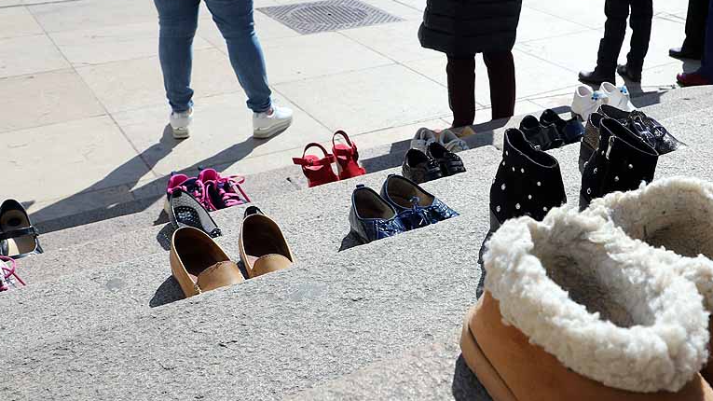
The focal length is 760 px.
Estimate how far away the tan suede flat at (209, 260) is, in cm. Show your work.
Opposite edges: (185, 226), (204, 293)
Physical size across the line of sight ~ 23.1 cm
Size in pixels = sqrt((204 - 185)**2 + (293 - 226)**2) = 70 px
Depth = focal length * physical size / size in pixels = 760 * 23.1 / 70 = 250.8 cm
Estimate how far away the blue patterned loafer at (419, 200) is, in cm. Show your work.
Opposite edges: (388, 175), (448, 219)
Physical size across the line of sight ~ 28.4 cm
Size in pixels = sqrt((448 - 388)**2 + (219 - 175)**2) = 74 px
Depth = focal length * physical size / size in pixels = 760 * 28.4 / 74 = 291.7 cm
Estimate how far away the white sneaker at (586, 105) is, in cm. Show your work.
Opposite edges: (572, 114), (600, 90)
Physical size across the line of sight ~ 19.9 cm
Size in pixels = sqrt((600 - 572)**2 + (114 - 90)**2) = 37 px
Depth = focal length * physical size / size in pixels = 760 * 19.9 / 37 = 408.8 cm
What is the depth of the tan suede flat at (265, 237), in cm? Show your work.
Opposite edges: (252, 205), (271, 272)
Physical size across the line of sight ~ 24.7 cm
Size in pixels = sqrt((271 - 252)**2 + (272 - 205)**2) = 70 px
Depth = focal length * physical size / size in pixels = 760 * 24.7 / 70 = 268.2 cm
